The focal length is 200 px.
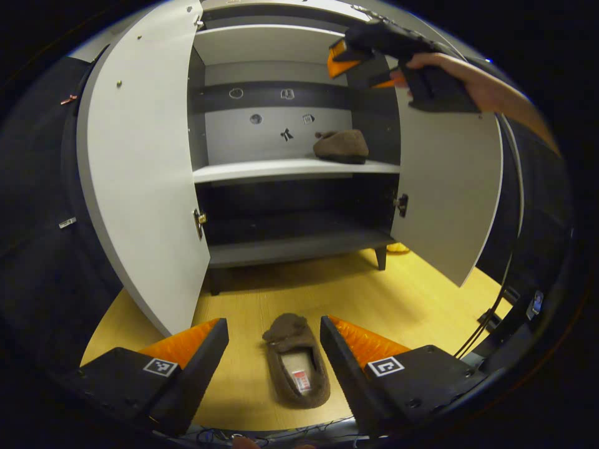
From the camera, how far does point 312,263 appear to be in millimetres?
595

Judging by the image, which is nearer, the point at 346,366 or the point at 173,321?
the point at 346,366

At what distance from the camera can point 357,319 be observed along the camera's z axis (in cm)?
38.6

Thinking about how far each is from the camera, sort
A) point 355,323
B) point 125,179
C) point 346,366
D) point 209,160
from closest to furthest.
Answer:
point 346,366 < point 125,179 < point 355,323 < point 209,160

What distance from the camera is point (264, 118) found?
0.555m

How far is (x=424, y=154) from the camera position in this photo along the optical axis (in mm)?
334

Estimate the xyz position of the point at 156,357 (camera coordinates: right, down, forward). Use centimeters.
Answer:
(-7.3, 8.2, 6.2)

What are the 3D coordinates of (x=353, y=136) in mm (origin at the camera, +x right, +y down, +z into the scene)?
(122, -215, 383)

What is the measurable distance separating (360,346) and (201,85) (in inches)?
28.53

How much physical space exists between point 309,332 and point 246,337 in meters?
0.138

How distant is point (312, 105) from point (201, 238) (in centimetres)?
59.2

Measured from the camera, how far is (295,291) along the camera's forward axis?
1.574 ft

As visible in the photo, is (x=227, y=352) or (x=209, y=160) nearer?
(x=227, y=352)

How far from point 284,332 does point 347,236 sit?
31.3 centimetres

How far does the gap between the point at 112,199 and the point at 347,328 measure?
215 millimetres

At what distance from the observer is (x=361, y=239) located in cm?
49.7

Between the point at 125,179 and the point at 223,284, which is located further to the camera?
the point at 223,284

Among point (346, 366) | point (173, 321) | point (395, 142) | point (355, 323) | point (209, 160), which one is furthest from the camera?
point (209, 160)

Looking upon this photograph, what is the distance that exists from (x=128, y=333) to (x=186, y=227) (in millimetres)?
367

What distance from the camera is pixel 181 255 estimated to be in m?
0.257

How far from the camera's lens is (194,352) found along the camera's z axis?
0.080m

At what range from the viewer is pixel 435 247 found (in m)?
0.343

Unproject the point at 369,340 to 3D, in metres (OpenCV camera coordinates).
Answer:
(0.046, 0.079, 0.097)
